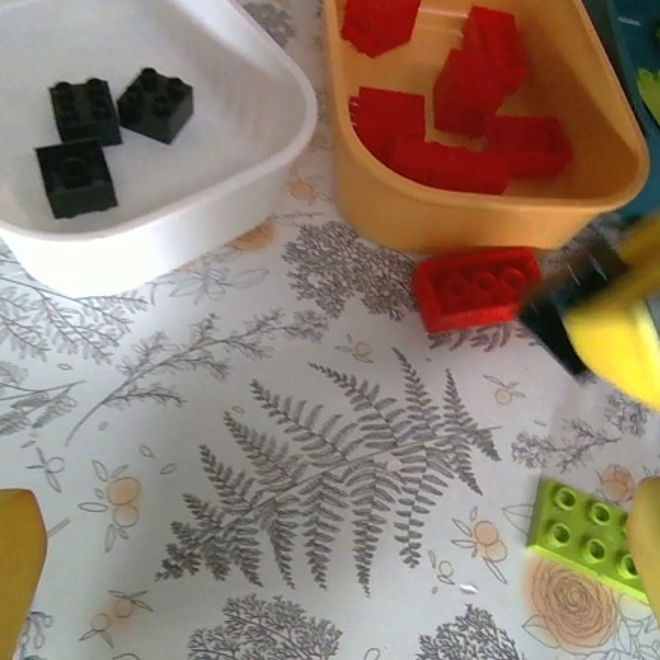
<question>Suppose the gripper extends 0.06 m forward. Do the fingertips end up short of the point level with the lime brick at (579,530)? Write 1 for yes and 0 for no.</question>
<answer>1</answer>
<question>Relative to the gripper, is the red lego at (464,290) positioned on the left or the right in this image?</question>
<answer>Right</answer>
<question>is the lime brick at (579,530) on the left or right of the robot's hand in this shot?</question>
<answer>Right</answer>
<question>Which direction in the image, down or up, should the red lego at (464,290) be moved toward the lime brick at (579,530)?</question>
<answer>Down</answer>
